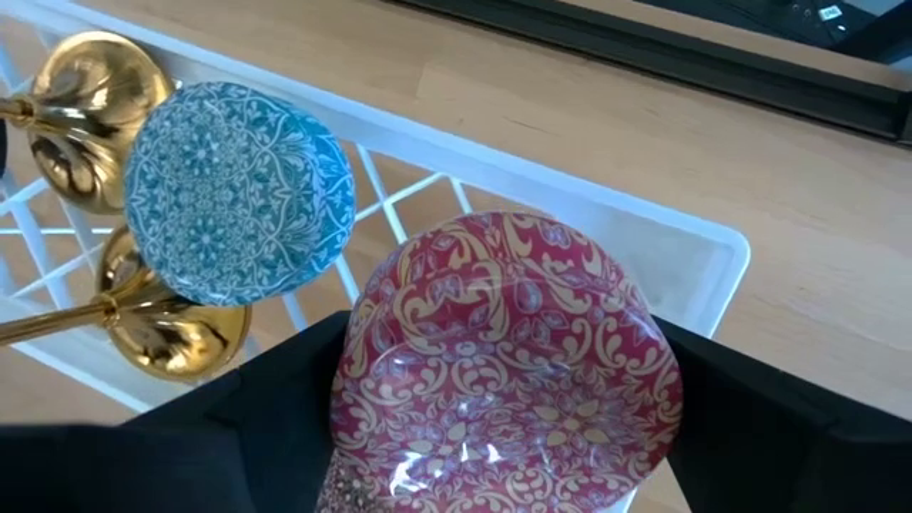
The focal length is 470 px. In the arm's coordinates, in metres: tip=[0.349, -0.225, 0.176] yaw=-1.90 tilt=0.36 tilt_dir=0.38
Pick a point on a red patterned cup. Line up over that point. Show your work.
Red patterned cup: at (506, 372)
Where the gripper would land: (499, 334)
Error right in the image ≈ 0.005 m
Error up in the image ≈ 0.000 m
Image right, in the arm's axes = (cos(yaw), sin(yaw)) = (cos(-1.90), sin(-1.90)) = (-0.323, -0.946)
Image up, in the arm's axes = (-sin(yaw), cos(yaw)) = (0.946, -0.323)
Move = error right × image right + error up × image up = 0.005 × (-0.323, -0.946) + 0.000 × (0.946, -0.323) = (-0.002, -0.005) m
Goal = tip + move = (0.349, -0.225) + (-0.002, -0.005) = (0.347, -0.230) m
Length of the move = √((-0.002)² + (-0.005)²) = 0.005 m
Already lined up (within 0.02 m)? 0.005 < 0.02, so yes
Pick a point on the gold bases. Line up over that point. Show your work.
Gold bases: at (158, 335)
Where the gripper would land: (499, 334)
Error right in the image ≈ -0.125 m
Error up in the image ≈ -0.015 m
Image right, in the arm's axes = (cos(yaw), sin(yaw)) = (cos(-1.90), sin(-1.90)) = (-0.323, -0.946)
Image up, in the arm's axes = (-sin(yaw), cos(yaw)) = (0.946, -0.323)
Move = error right × image right + error up × image up = -0.125 × (-0.323, -0.946) + (-0.015) × (0.946, -0.323) = (0.026, 0.123) m
Goal = tip + move = (0.349, -0.225) + (0.026, 0.123) = (0.375, -0.102) m
Length of the move = √(0.026² + 0.123²) = 0.126 m
Already lined up (within 0.02 m)? 0.126 ≥ 0.02, so no
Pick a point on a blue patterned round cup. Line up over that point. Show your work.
Blue patterned round cup: at (235, 193)
Where the gripper would land: (499, 334)
Error right in the image ≈ -0.071 m
Error up in the image ≈ 0.034 m
Image right, in the arm's axes = (cos(yaw), sin(yaw)) = (cos(-1.90), sin(-1.90)) = (-0.323, -0.946)
Image up, in the arm's axes = (-sin(yaw), cos(yaw)) = (0.946, -0.323)
Move = error right × image right + error up × image up = -0.071 × (-0.323, -0.946) + 0.034 × (0.946, -0.323) = (0.055, 0.056) m
Goal = tip + move = (0.349, -0.225) + (0.055, 0.056) = (0.404, -0.169) m
Length of the move = √(0.055² + 0.056²) = 0.078 m
Already lined up (within 0.02 m)? 0.078 ≥ 0.02, so no
